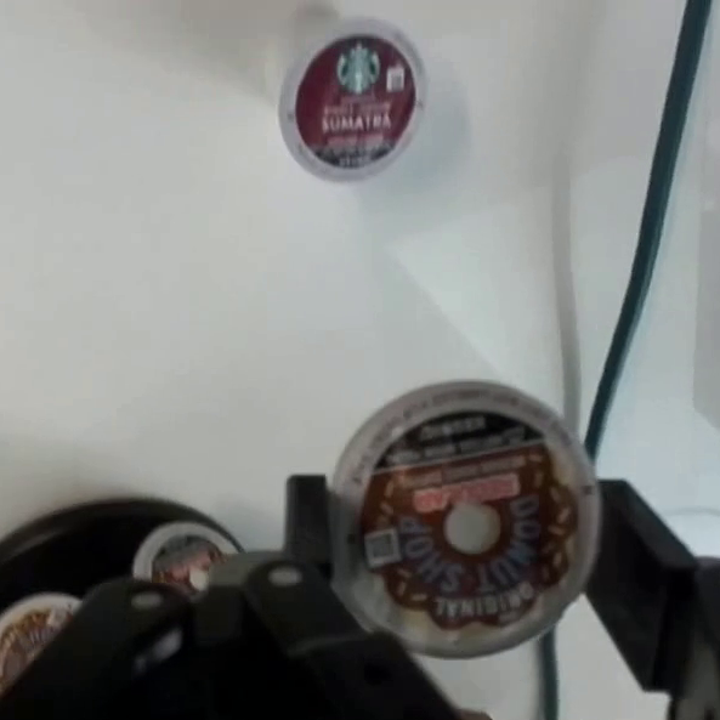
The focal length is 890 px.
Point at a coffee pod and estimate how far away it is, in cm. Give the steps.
Pixel: (466, 487)
Endpoints: (463, 383), (470, 657)
Span in pixels = sqrt((470 - 463)^2 + (657 - 383)^2) = 274 px
True span ≈ 4.9 cm
Distance = focal length * true span / span in pixels = 890 * 4.9 / 274 = 15.9 cm
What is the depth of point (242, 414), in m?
0.396
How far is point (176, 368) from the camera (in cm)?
37.4
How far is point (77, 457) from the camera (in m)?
0.385
